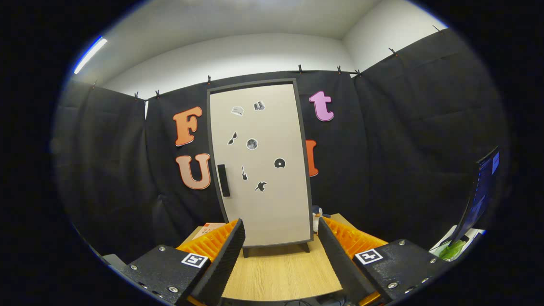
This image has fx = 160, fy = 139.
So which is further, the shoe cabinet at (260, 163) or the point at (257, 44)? point at (257, 44)
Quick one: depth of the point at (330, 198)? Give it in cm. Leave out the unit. 116.8
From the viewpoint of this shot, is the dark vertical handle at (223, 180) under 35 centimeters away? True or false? False
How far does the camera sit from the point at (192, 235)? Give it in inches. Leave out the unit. 34.3
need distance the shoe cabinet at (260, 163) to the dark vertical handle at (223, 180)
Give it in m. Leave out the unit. 0.161
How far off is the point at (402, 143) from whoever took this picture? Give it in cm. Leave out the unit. 84.4
